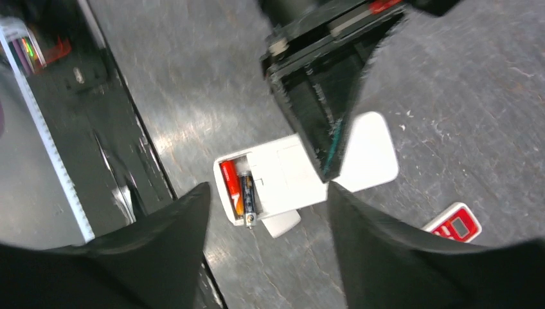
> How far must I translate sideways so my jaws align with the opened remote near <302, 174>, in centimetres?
2.4 to the right
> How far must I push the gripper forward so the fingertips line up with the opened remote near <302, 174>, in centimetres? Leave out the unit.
3.7
